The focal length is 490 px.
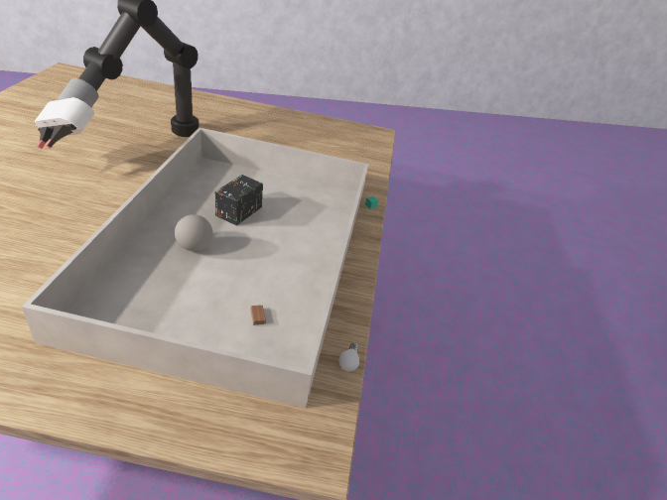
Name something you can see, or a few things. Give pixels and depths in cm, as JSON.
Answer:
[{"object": "ball", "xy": [194, 232], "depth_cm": 85.8}, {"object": "block", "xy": [258, 314], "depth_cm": 78.8}, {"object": "bulb", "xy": [349, 358], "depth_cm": 72.3}, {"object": "box", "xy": [238, 199], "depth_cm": 94.4}]

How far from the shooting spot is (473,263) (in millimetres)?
2024

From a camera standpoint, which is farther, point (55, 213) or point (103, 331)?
point (55, 213)

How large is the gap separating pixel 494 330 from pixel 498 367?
0.17 m

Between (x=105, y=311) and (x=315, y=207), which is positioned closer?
(x=105, y=311)

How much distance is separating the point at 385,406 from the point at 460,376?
0.28 metres

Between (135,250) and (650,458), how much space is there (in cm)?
151.5

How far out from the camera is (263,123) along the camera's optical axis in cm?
136.0

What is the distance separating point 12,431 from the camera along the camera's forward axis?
2.018 feet

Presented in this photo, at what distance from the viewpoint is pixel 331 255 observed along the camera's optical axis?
946 millimetres

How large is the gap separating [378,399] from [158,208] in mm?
851

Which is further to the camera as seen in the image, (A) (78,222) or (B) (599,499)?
(B) (599,499)

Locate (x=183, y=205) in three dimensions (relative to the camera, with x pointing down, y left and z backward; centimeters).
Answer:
(-9.1, 30.8, -100.5)

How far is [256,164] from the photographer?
1150mm

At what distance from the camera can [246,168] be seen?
3.792 ft

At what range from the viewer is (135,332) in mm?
651

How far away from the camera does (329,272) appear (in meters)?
0.91

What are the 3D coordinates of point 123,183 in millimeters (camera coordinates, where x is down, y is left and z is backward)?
(-143, 447, -1044)
